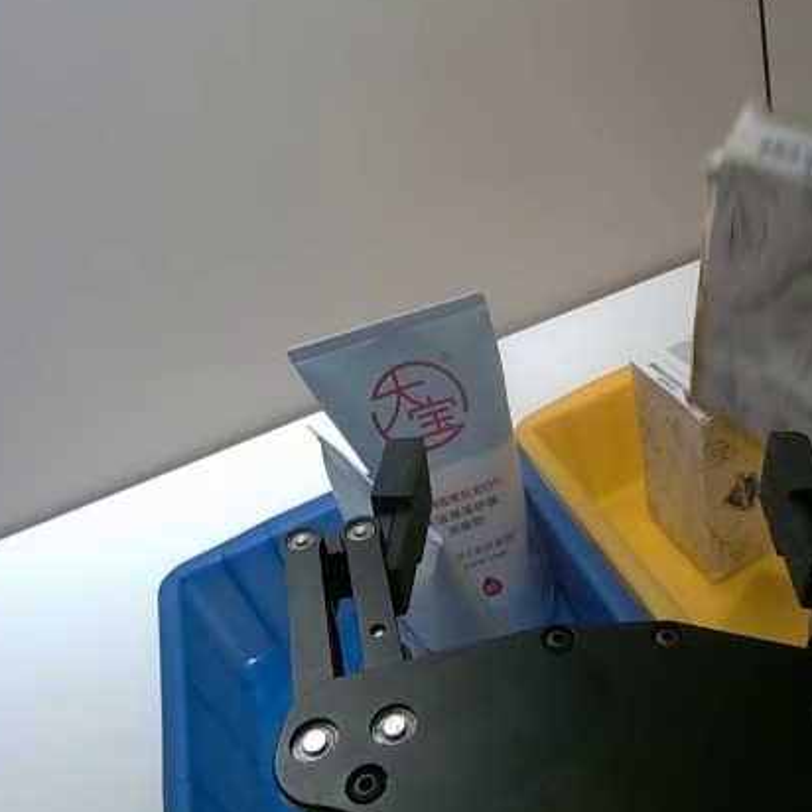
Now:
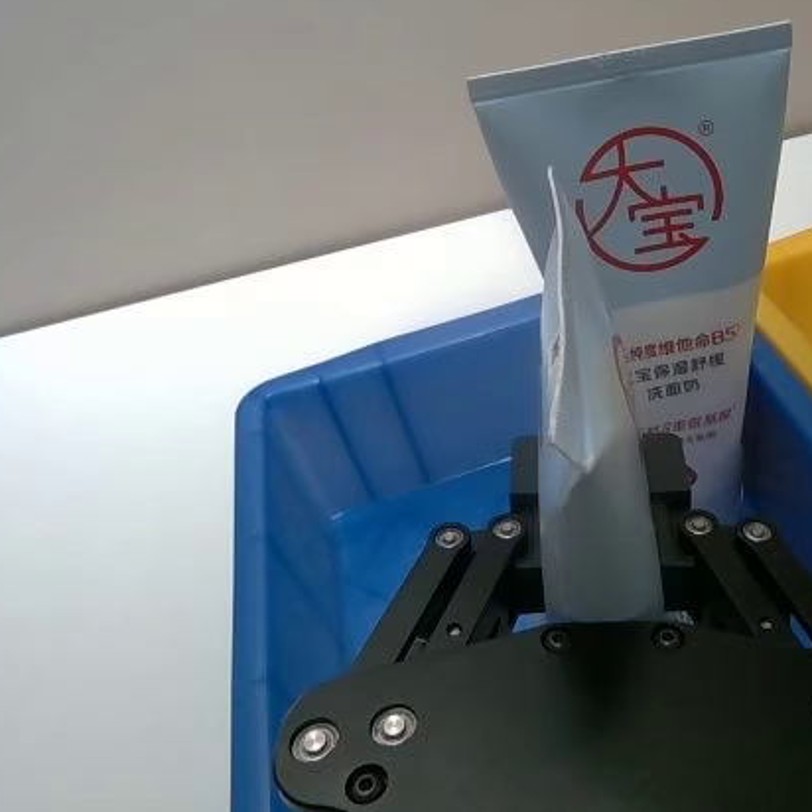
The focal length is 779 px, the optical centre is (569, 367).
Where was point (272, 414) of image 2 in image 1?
[187, 588]
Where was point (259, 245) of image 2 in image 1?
[174, 448]
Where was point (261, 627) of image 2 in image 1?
[184, 745]
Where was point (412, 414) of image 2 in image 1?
hidden
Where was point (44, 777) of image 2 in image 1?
out of view
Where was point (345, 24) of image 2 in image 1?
[227, 271]
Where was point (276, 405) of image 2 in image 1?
[190, 581]
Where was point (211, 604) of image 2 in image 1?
[150, 750]
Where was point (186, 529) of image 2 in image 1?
[126, 694]
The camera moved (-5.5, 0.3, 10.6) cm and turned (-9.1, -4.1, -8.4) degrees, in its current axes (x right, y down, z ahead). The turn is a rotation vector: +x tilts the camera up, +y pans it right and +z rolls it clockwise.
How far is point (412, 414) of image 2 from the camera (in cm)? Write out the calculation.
Same point in image 1: hidden, so can't triangulate
Estimated depth ≈ 29.4 cm
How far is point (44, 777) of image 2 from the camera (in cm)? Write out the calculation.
Same point in image 1: out of view, so can't triangulate
Estimated depth ≈ 24.6 cm
